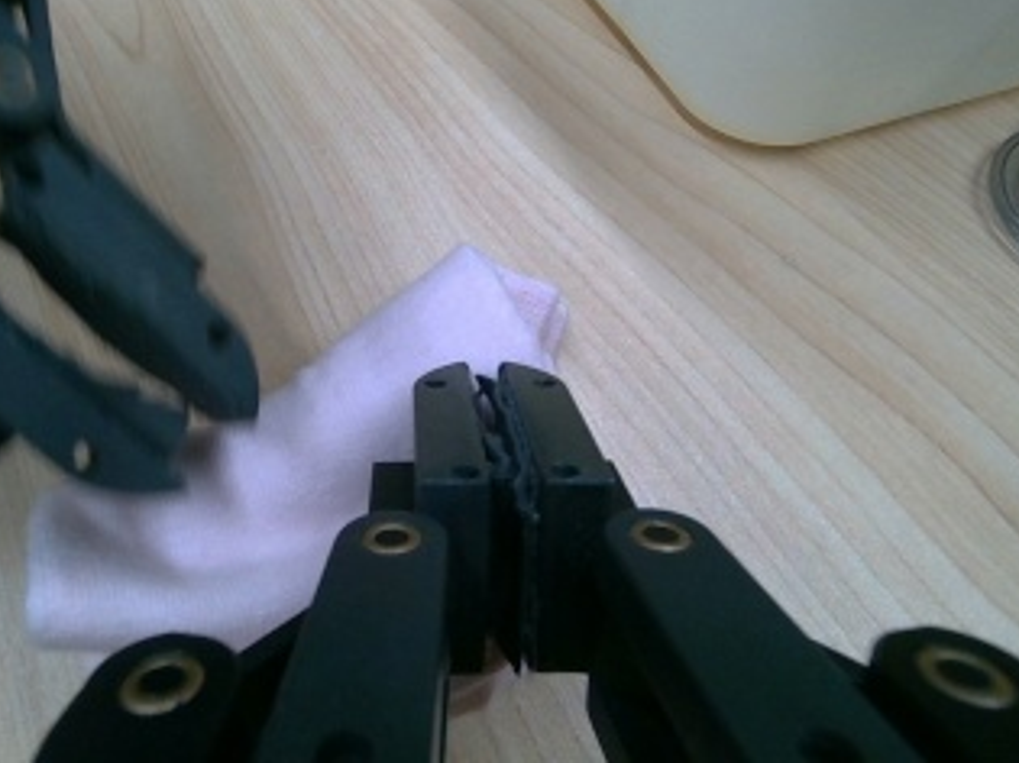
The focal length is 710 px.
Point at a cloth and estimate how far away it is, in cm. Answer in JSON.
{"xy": [276, 473], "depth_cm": 10.3}
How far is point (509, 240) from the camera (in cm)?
16.0
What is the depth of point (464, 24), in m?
0.200
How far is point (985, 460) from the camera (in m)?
0.137
